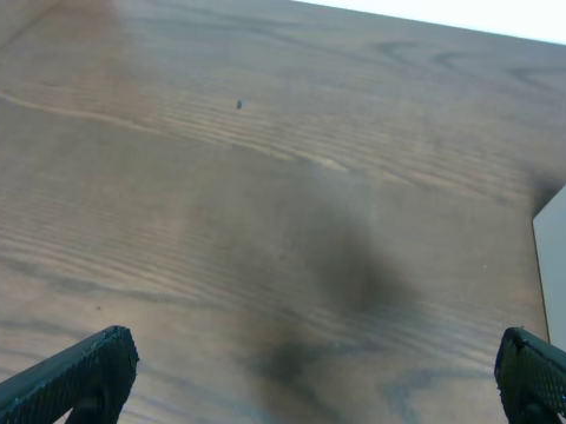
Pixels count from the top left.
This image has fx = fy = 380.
The photo places point (295, 318) at a depth of 33 cm.
Looking at point (393, 92) and point (250, 295), the camera sits closer to point (250, 295).
The real-world distance between point (479, 161) and point (428, 201) is approximately 9 cm.
A string stretched from point (250, 295) to point (440, 116) would measure 32 cm.
Of point (440, 116) and point (74, 263), the more distant from the viewpoint is point (440, 116).
Looking through the camera, point (479, 161) is about 43 cm away.
The distance between the lens and point (428, 201) is 40 cm.
